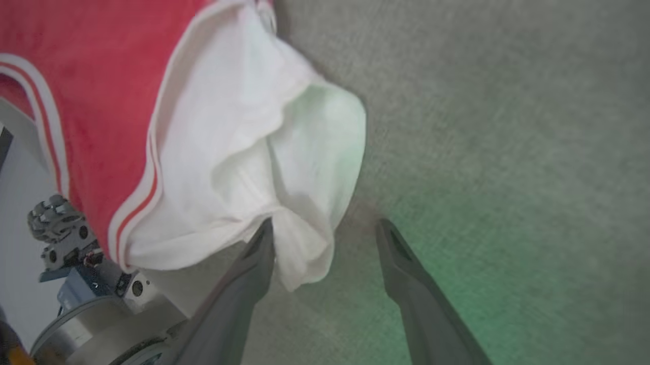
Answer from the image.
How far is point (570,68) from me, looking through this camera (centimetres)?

I'd estimate 8.1 cm.

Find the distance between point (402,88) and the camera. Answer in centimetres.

The camera is 10.1 cm from point (402,88).

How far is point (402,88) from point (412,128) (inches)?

approx 0.6 in

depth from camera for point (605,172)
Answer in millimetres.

Approximately 83 mm.

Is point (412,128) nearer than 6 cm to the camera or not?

No.

